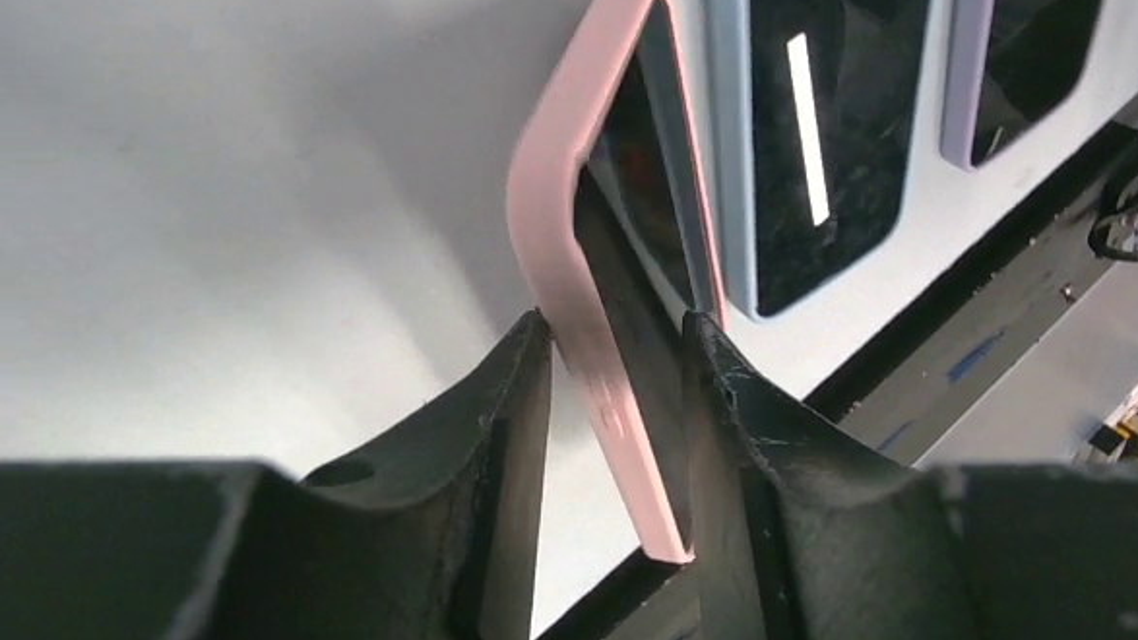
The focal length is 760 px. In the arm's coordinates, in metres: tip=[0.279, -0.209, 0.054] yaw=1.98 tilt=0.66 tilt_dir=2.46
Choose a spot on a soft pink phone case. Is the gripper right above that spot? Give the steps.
Soft pink phone case: at (582, 220)
Spot straight below the gripper: (617, 334)
Error right in the image: about -0.005 m
Error up in the image: about 0.026 m
Image right, in the arm's axes = (cos(yaw), sin(yaw)) = (cos(1.98), sin(1.98)) = (-0.398, 0.917)
Image up, in the arm's axes = (-sin(yaw), cos(yaw)) = (-0.917, -0.398)
Move = error right * image right + error up * image up = -0.005 * (-0.398, 0.917) + 0.026 * (-0.917, -0.398) = (-0.022, -0.015) m
Goal = tip + move = (0.279, -0.209) + (-0.022, -0.015) = (0.257, -0.224) m
Length of the move = sqrt((-0.022)^2 + (-0.015)^2) = 0.027 m
Lined up (within 0.02 m)? 0.027 >= 0.02, so no
